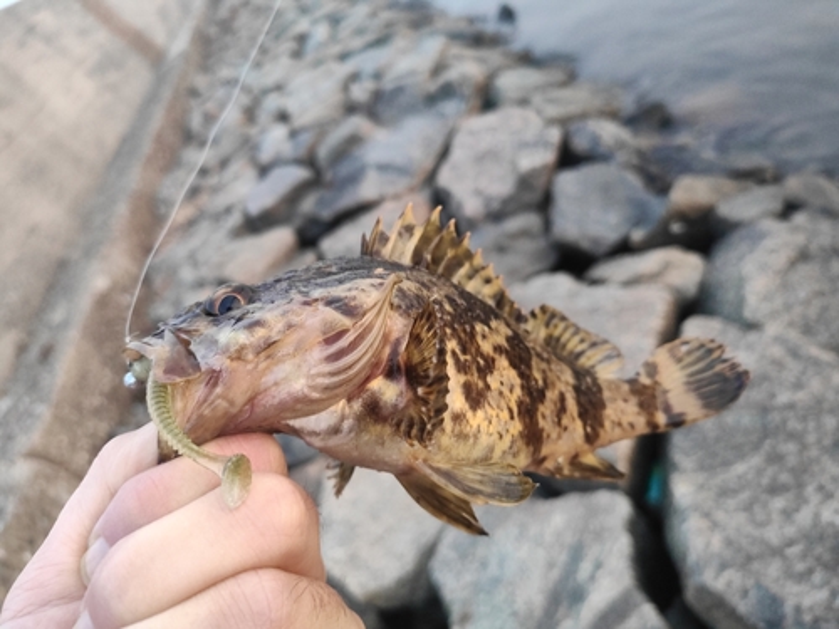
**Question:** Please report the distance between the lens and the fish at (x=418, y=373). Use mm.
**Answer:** 188 millimetres

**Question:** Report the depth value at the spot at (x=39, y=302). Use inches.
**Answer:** 10.7 inches

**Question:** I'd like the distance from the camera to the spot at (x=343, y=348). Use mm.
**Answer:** 177 millimetres

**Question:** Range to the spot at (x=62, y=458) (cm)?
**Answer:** 27.4 centimetres

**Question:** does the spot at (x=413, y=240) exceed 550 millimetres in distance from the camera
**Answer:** no

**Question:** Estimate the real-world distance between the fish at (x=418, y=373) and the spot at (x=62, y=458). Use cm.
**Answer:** 16.3 centimetres

